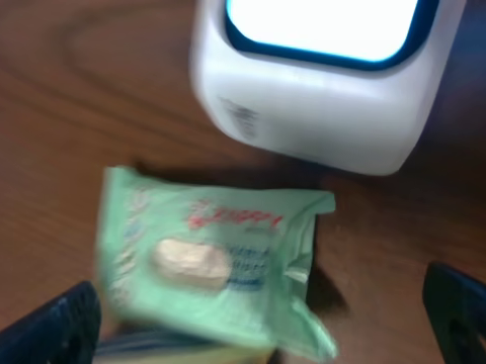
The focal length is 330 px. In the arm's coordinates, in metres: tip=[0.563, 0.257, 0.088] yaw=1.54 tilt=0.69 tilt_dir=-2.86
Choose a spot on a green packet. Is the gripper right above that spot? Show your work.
Green packet: pixel (202, 264)
Going straight down, the gripper lands at: (286, 281)
Offset right in the picture ≈ -0.042 m
Offset up in the picture ≈ 0.008 m
Picture right, in the arm's axes = (cos(yaw), sin(yaw)) = (cos(1.54), sin(1.54)) = (0.031, 1.000)
Picture up, in the arm's axes = (-sin(yaw), cos(yaw)) = (-1.000, 0.031)
Move = offset right * picture right + offset up * picture up = -0.042 * (0.031, 1.000) + 0.008 * (-1.000, 0.031) = (-0.009, -0.042) m
Goal = tip + move = (0.563, 0.257) + (-0.009, -0.042) = (0.554, 0.215) m
Length of the move = sqrt((-0.009)^2 + (-0.042)^2) = 0.043 m
Lined up (within 0.02 m)? 0.043 >= 0.02, so no
